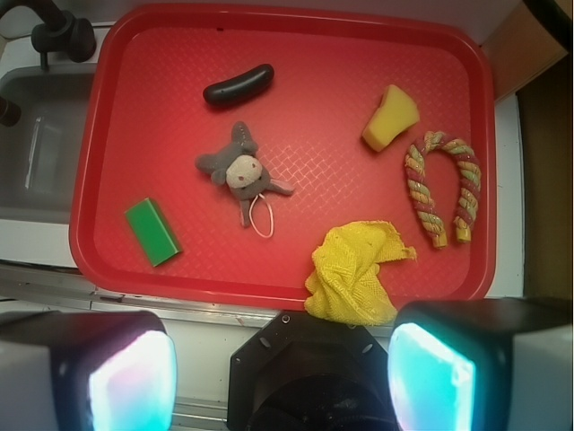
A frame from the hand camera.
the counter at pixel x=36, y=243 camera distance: 29.8 centimeters
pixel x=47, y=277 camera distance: 29.1 centimeters
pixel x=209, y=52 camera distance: 31.0 centimeters
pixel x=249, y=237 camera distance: 29.2 centimeters
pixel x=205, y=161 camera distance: 27.2 centimeters
